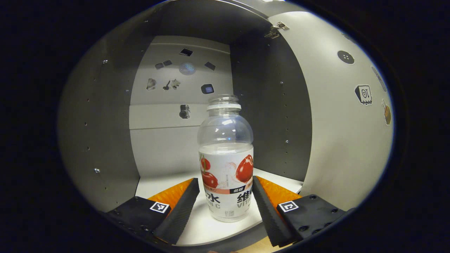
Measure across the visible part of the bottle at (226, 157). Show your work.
Actual size: about 5.6 cm
Endpoints: (199, 160), (252, 156)
Apparent size = sqrt((252 - 199)^2 + (160 - 156)^2) = 53 px
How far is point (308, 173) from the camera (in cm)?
17.3
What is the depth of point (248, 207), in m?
0.119
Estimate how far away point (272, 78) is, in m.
0.255
